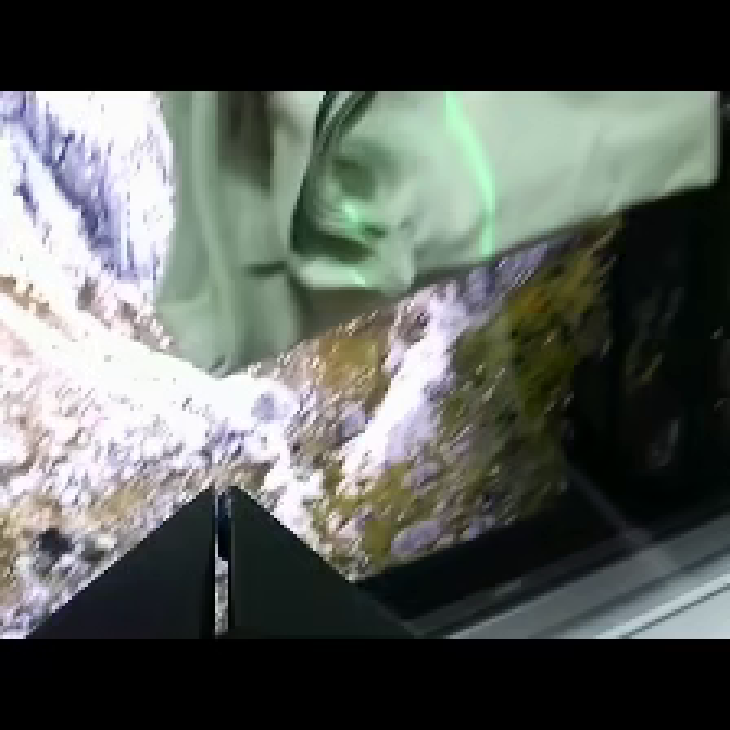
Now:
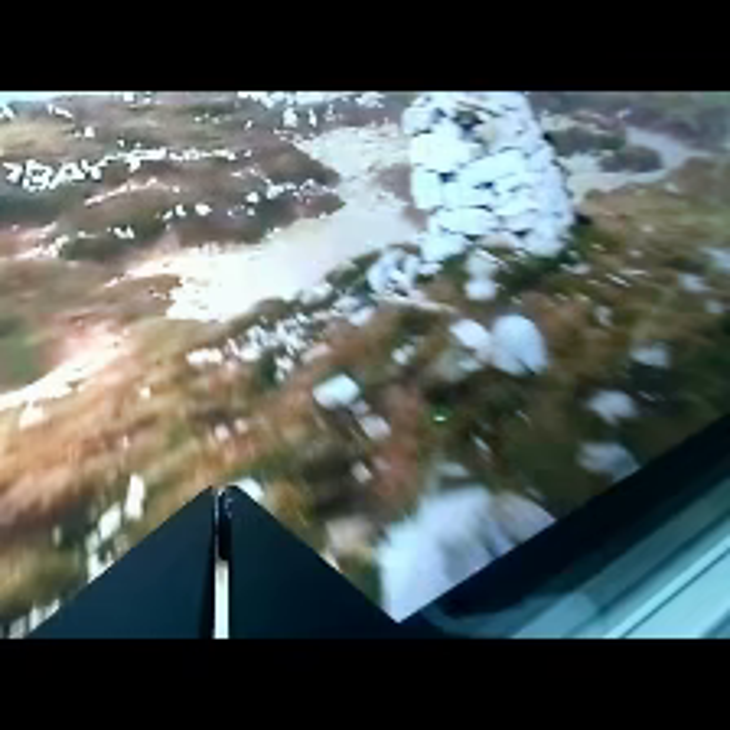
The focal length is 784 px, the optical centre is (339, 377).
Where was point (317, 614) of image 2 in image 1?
on the gripper
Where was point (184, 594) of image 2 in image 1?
on the gripper
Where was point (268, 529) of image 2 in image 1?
on the gripper
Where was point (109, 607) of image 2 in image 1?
on the gripper
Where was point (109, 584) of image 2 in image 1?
on the gripper
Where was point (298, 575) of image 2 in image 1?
on the gripper
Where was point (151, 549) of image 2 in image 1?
on the gripper
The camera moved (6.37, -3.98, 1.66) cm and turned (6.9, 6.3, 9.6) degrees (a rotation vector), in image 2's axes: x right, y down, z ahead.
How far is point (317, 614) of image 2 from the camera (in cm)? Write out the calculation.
Same point in image 1: it moves with the camera, so can't triangulate
Depth by eye ≈ 10.6 cm
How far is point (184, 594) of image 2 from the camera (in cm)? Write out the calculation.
Same point in image 1: it moves with the camera, so can't triangulate
Depth by eye ≈ 11.2 cm
